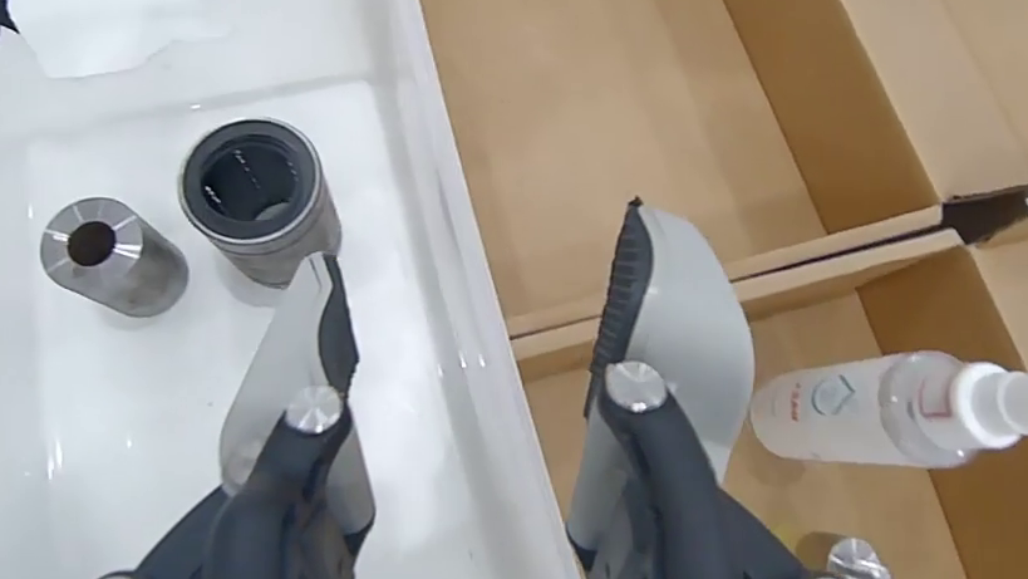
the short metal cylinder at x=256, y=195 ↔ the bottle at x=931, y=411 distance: 0.266 meters
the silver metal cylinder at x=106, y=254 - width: 0.038 meters
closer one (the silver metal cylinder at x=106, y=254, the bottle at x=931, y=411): the bottle
